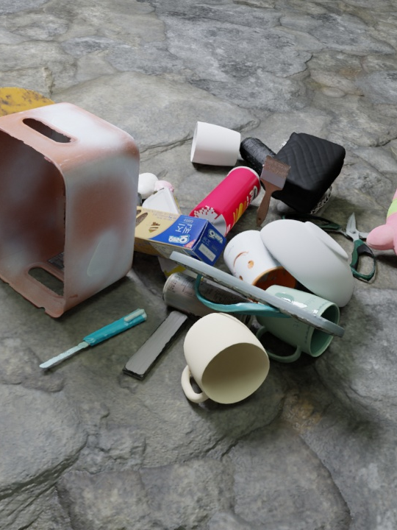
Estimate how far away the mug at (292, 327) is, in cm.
98.2
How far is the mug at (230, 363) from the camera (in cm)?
89.8
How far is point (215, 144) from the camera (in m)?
1.339
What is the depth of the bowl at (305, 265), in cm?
105.2
